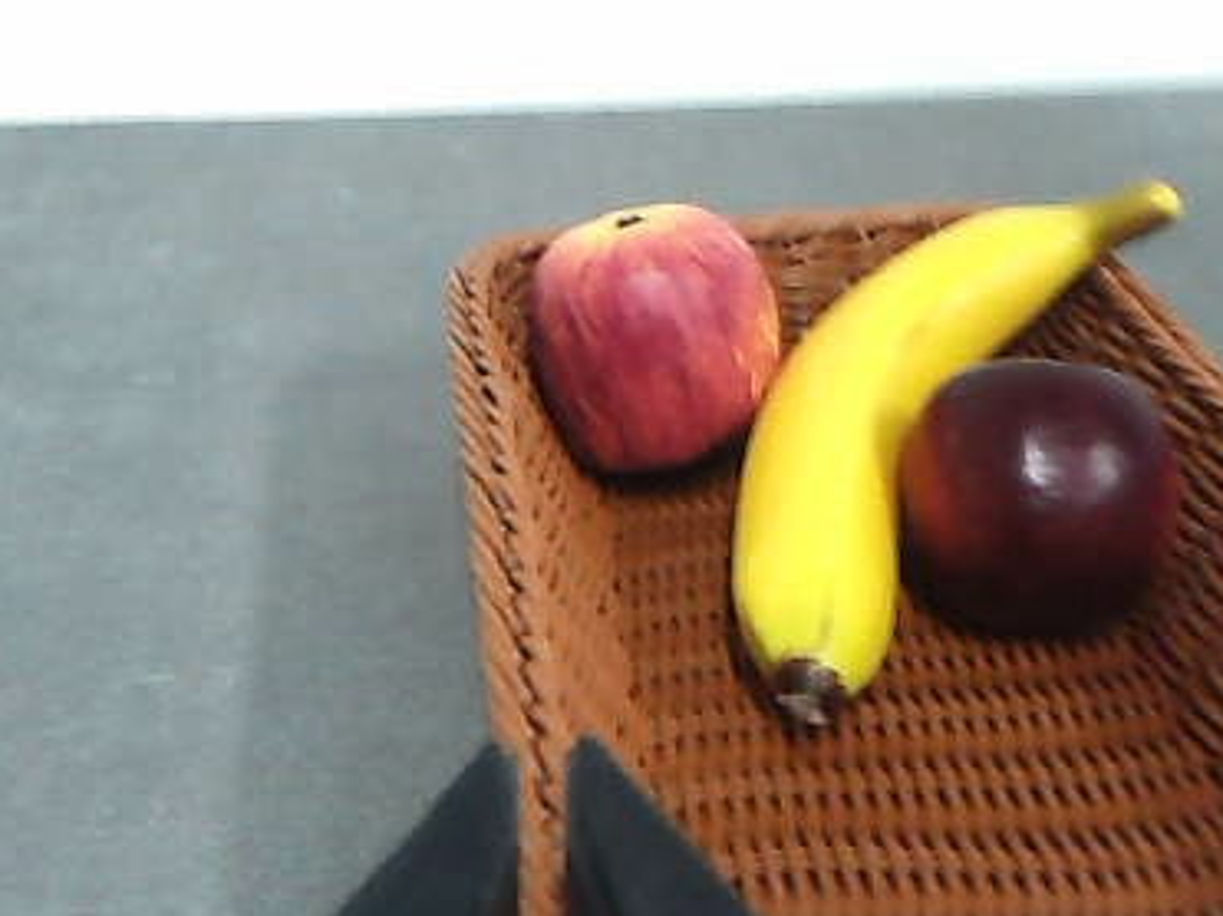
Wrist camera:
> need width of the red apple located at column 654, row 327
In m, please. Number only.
0.067
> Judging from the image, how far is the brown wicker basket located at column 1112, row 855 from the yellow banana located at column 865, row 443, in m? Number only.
0.114
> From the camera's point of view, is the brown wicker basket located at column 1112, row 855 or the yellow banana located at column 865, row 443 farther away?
yellow banana
